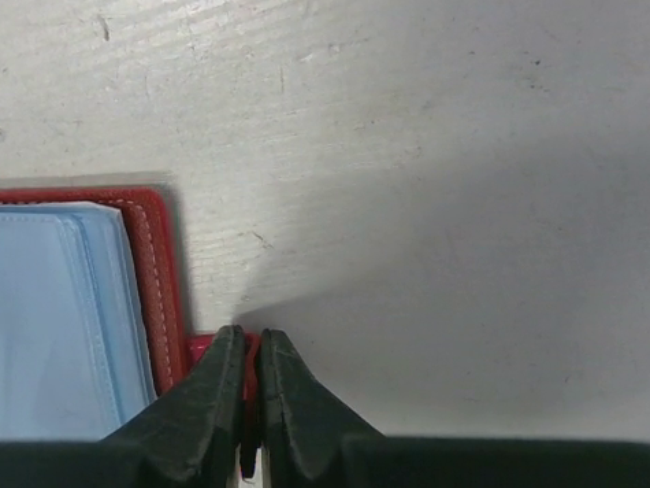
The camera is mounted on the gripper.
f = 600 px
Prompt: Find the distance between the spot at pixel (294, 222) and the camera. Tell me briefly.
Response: The camera is separated from the spot at pixel (294, 222) by 13.7 cm.

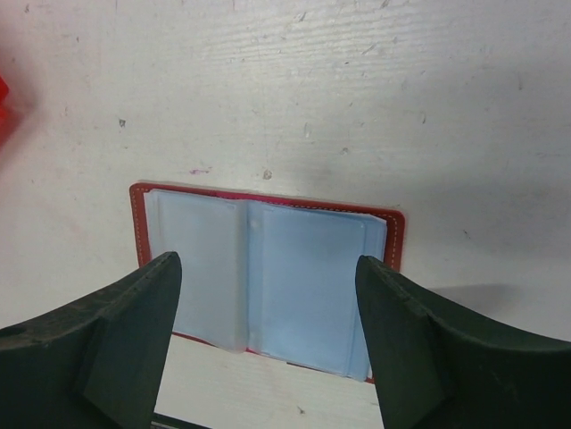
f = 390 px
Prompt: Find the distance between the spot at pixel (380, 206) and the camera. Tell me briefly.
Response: The camera is separated from the spot at pixel (380, 206) by 19.4 cm.

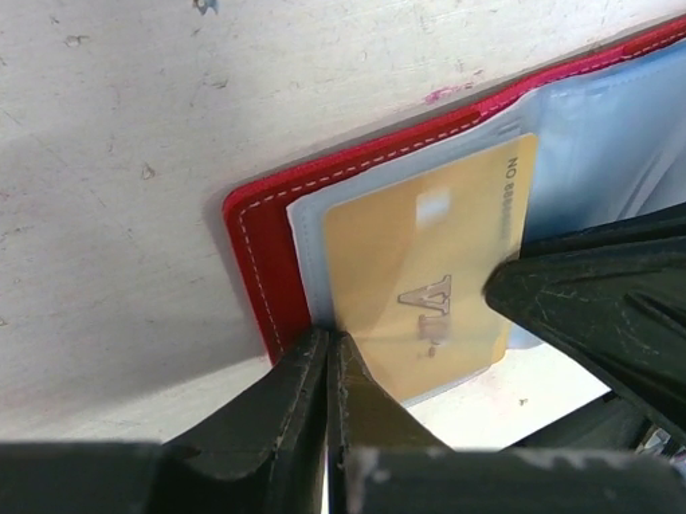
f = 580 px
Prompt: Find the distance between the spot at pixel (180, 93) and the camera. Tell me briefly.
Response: The camera is separated from the spot at pixel (180, 93) by 9.8 cm.

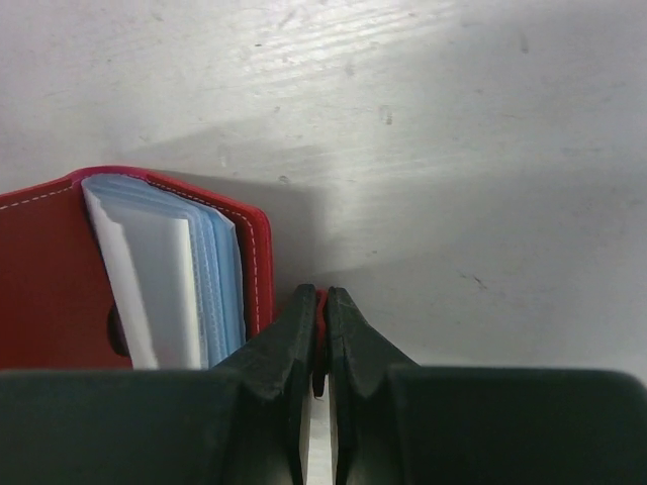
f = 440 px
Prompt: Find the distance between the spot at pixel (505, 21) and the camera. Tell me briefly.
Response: The camera is separated from the spot at pixel (505, 21) by 10.9 cm.

